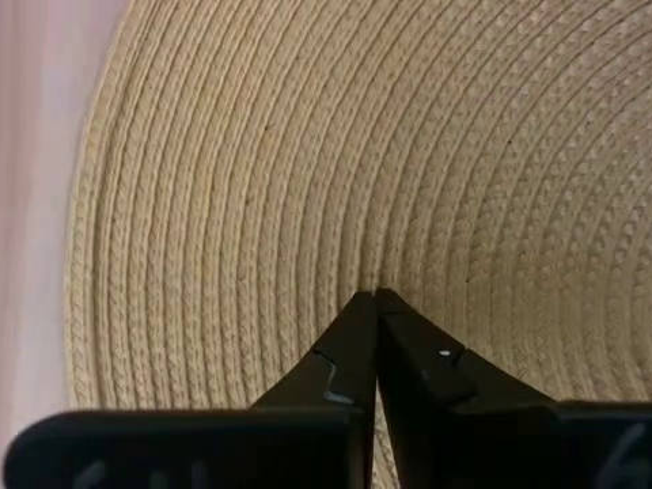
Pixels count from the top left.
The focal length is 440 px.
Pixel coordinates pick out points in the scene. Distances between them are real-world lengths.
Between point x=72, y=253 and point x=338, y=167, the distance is 66mm.
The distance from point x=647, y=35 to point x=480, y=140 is 48mm.
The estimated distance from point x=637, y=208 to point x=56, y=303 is 148mm.
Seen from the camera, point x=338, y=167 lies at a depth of 114mm.
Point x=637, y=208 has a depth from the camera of 116mm.
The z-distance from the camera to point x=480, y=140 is 117mm.
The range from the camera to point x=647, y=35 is 108mm.
